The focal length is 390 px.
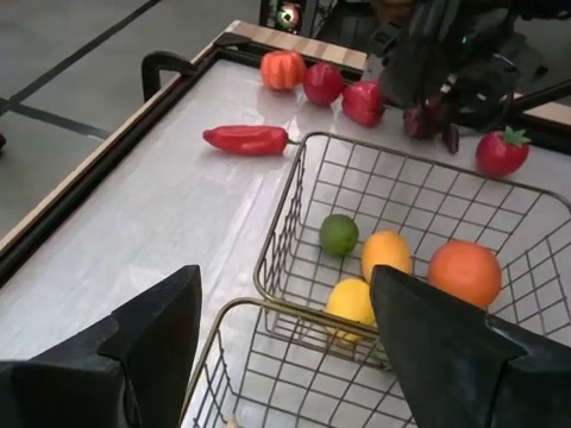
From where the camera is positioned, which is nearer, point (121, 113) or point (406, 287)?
point (406, 287)

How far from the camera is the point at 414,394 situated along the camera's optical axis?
0.285 feet

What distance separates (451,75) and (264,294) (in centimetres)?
29.2

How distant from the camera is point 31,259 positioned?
406 mm

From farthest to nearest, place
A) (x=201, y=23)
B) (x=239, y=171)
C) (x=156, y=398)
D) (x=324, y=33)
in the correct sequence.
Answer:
1. (x=201, y=23)
2. (x=324, y=33)
3. (x=239, y=171)
4. (x=156, y=398)

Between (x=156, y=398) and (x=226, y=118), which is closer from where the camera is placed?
(x=156, y=398)

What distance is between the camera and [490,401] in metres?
0.064

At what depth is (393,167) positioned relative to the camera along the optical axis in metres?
0.610

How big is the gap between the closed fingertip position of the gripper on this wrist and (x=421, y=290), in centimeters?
3.6

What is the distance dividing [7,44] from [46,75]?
1.557 ft

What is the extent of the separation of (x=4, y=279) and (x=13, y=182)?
4.781 ft

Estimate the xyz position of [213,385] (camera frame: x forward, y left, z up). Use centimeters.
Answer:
(35.6, 6.8, -16.2)

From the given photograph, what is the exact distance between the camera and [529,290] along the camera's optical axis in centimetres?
49.1

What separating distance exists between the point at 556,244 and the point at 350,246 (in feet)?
1.006

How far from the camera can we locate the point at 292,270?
0.456m

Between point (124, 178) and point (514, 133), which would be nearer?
point (124, 178)

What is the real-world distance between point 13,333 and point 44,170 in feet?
5.014

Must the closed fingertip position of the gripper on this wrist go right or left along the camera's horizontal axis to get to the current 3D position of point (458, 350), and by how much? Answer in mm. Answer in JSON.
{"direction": "right", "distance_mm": 31}

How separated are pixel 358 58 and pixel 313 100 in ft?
0.761

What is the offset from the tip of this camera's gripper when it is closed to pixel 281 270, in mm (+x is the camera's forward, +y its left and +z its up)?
(333, 6, -44)

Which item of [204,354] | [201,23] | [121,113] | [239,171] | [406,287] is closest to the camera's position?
[406,287]

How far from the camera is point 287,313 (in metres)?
0.281

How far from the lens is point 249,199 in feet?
1.710

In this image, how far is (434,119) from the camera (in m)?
0.636

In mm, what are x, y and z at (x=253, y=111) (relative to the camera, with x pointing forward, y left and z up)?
(662, 56, 177)

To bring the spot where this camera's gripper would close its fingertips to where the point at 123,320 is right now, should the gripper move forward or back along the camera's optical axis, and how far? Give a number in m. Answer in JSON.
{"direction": "back", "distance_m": 0.040}

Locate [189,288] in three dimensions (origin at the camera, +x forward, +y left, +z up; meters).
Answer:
(0.089, 0.023, -0.017)
